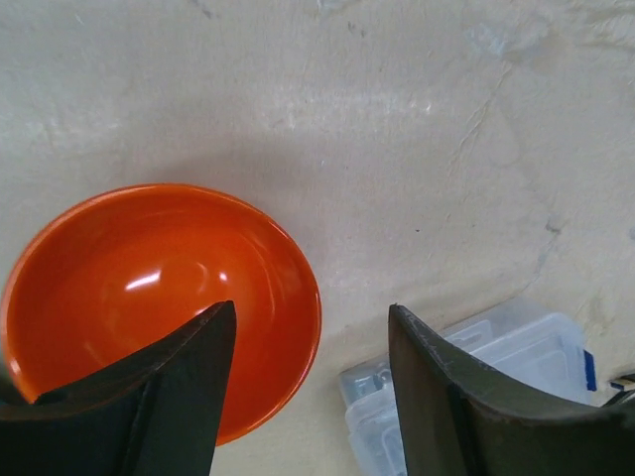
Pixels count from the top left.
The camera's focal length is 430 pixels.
Tell me the distance from the viewpoint to the orange bowl at (159, 297).
18.9 cm
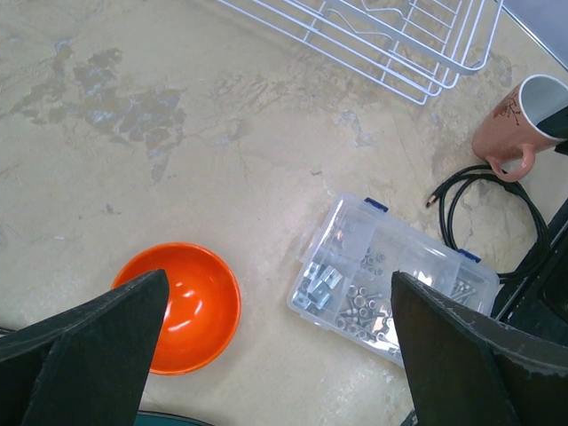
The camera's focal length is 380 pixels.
Tell me the distance from the viewpoint to the bowl at (191, 302).
36.5 cm
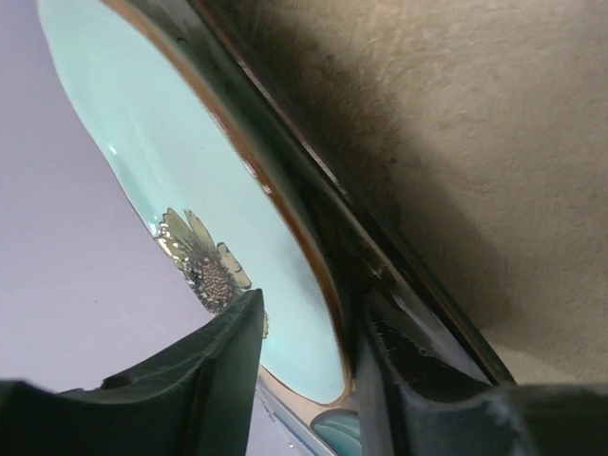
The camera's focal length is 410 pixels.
Tell me the distance from the viewpoint to the pale green flowered plate at (204, 180).
17.8 cm
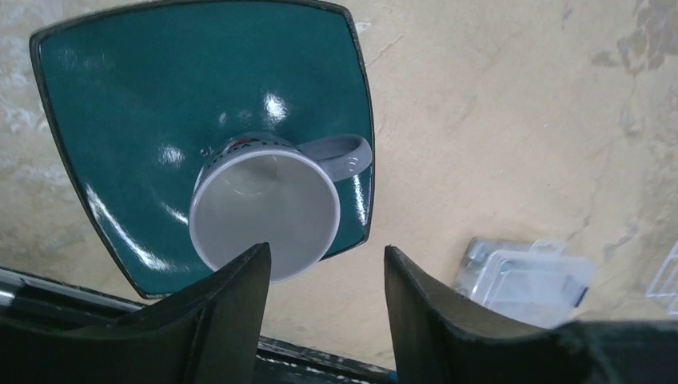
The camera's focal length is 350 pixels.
Tell me the distance from the viewpoint to the dark teal square plate at (121, 120).
19.3 cm
